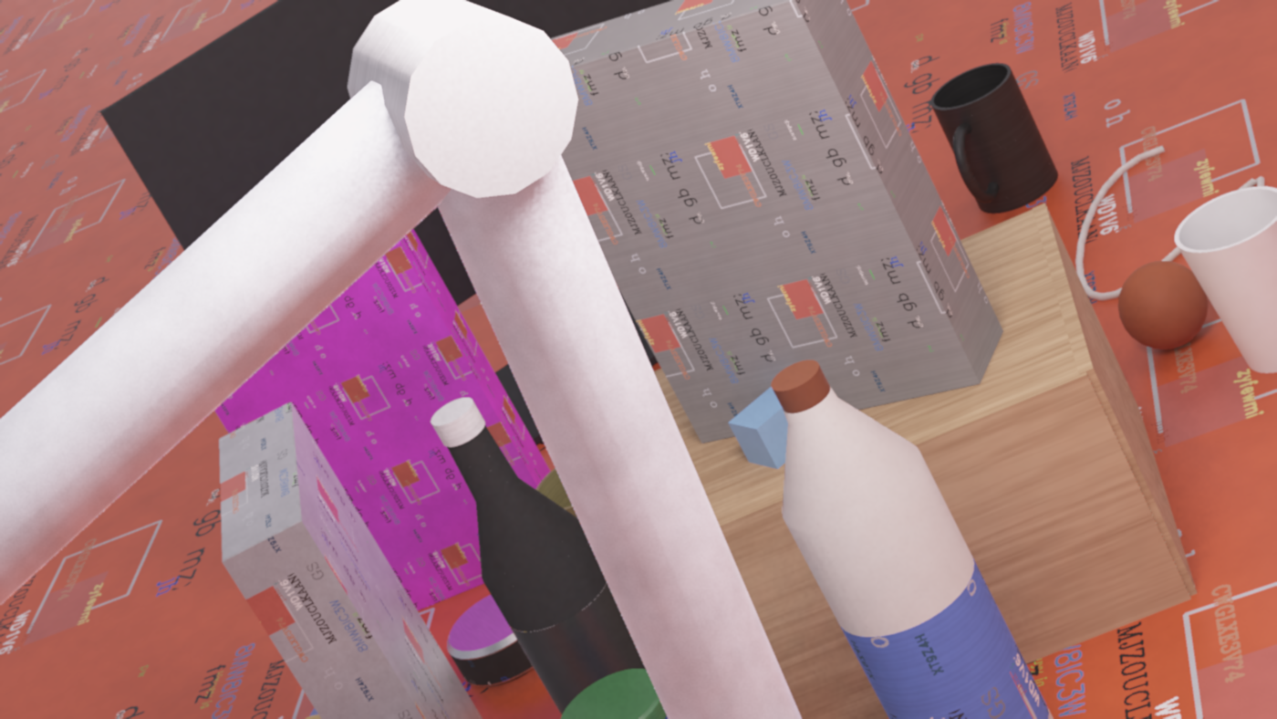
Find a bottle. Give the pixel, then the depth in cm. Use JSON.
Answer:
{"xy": [537, 566], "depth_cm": 183.4}

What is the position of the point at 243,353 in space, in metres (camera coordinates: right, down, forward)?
(-0.184, -0.003, 1.328)

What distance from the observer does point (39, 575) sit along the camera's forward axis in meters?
2.731

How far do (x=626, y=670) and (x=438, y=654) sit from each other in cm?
27.3

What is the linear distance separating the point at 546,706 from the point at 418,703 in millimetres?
225

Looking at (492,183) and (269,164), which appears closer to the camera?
(492,183)

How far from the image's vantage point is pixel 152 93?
233.9cm

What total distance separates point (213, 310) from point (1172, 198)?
3.867 ft

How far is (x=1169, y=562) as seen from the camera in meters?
1.807

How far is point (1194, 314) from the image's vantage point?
206.7cm

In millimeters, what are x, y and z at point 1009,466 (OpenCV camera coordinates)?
(231, 67, 1777)

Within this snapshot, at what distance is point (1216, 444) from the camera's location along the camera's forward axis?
1961 millimetres

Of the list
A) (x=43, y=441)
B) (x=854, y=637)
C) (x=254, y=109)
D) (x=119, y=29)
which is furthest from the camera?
(x=119, y=29)

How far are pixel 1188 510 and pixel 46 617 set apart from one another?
3.875 ft

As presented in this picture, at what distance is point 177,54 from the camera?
418.1cm

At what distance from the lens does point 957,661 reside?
5.421 ft

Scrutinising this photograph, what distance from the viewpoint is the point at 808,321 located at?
5.965 feet

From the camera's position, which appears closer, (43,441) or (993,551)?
(43,441)
